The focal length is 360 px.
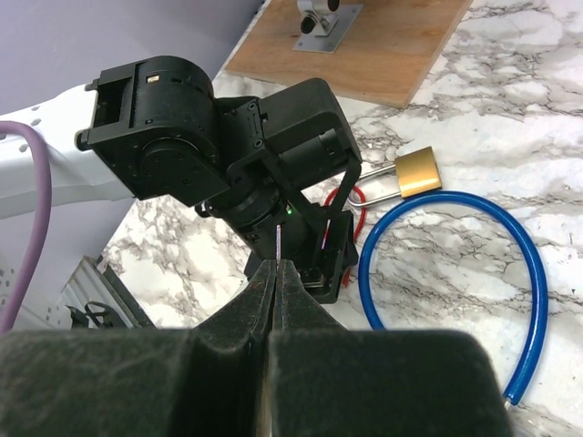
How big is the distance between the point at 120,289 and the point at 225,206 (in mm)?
510

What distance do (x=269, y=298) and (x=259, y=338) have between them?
2.8cm

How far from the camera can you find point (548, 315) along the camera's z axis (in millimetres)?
309

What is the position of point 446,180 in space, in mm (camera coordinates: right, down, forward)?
(175, -46, 408)

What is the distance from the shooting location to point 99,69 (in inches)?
26.88

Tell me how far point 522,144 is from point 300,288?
0.376 meters

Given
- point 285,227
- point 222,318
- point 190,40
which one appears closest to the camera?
point 222,318

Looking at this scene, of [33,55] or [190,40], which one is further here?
[190,40]

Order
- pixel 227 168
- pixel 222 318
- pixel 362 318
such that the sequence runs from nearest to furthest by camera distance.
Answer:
1. pixel 222 318
2. pixel 227 168
3. pixel 362 318

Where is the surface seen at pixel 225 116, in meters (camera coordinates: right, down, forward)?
(-0.049, -0.075, 0.256)

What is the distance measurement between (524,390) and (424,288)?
4.74 inches

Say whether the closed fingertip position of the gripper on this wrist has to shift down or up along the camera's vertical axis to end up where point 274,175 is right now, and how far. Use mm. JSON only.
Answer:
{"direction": "up", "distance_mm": 51}

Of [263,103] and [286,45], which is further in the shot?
[286,45]

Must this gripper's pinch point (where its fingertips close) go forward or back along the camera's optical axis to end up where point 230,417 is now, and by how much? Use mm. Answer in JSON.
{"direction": "back", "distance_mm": 94}

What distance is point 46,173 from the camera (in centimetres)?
20.4

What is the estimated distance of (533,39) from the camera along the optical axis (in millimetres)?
418

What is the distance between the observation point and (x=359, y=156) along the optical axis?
0.257m

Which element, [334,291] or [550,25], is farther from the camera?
[550,25]

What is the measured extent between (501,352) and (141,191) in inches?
12.89

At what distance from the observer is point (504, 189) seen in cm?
37.0

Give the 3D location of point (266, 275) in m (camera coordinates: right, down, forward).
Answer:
(-0.009, 0.018, 0.120)

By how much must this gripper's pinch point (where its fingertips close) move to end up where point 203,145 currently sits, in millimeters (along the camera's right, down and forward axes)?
(-47, -64, 62)

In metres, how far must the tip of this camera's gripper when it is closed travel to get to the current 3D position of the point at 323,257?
0.175

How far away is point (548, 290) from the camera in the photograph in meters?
0.316

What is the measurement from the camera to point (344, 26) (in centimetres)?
58.8

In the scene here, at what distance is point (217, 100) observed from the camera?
257 mm

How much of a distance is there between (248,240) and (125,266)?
490 millimetres
